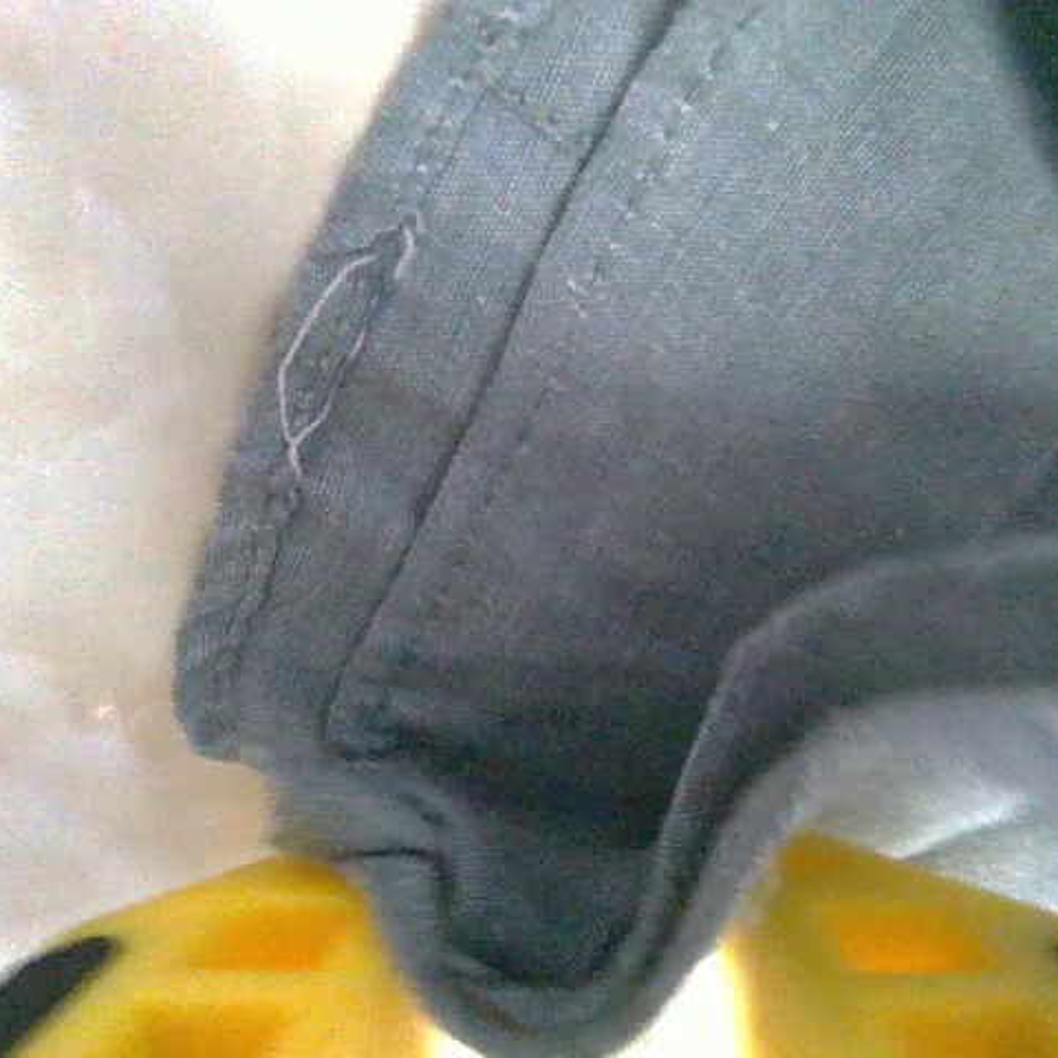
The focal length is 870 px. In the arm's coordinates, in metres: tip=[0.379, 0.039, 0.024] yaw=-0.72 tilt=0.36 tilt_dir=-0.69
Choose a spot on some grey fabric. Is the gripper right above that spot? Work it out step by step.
Grey fabric: pixel (721, 397)
Spot straight below the gripper: (585, 852)
Offset right in the image ≈ 0.016 m
Offset up in the image ≈ 0.049 m
Image right, in the arm's axes = (cos(yaw), sin(yaw)) = (cos(-0.72), sin(-0.72)) = (0.752, -0.659)
Image up, in the arm's axes = (-sin(yaw), cos(yaw)) = (0.659, 0.752)
Move = offset right × image right + offset up × image up = 0.016 × (0.752, -0.659) + 0.049 × (0.659, 0.752) = (0.044, 0.026) m
New position = tip + move = (0.379, 0.039) + (0.044, 0.026) = (0.423, 0.065) m
Length of the move = √(0.044² + 0.026²) = 0.051 m
Lined up (within 0.02 m)? 0.051 ≥ 0.02, so no
